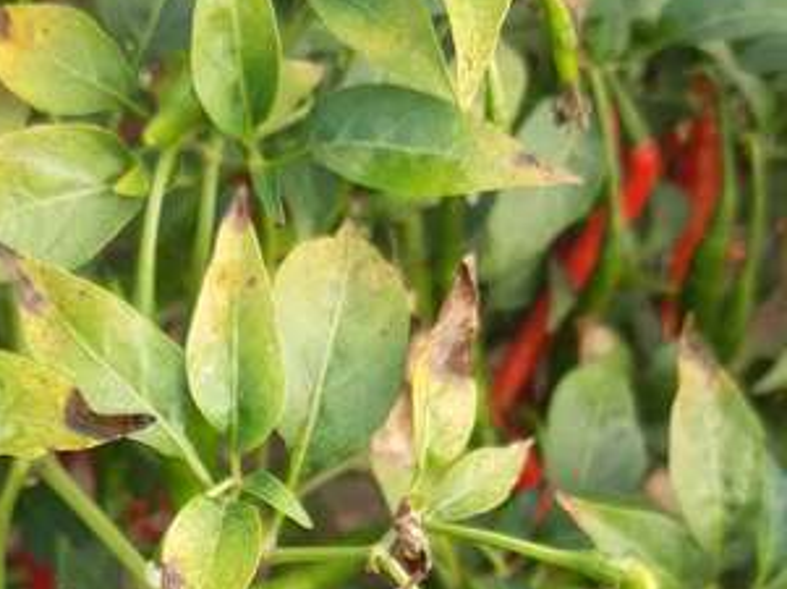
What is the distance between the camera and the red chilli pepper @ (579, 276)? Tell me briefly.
It's 88.5 centimetres away.

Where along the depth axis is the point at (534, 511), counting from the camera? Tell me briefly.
It's roughly 86.6 centimetres from the lens.

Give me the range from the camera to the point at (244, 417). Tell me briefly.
The depth is 69.2 centimetres.

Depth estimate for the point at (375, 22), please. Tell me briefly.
Approximately 68.9 centimetres.

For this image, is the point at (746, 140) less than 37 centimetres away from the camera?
No

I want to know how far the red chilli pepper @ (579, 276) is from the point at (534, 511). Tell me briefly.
Roughly 6.4 centimetres.

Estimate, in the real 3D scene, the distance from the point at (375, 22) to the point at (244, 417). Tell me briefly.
I get 8.0 centimetres.

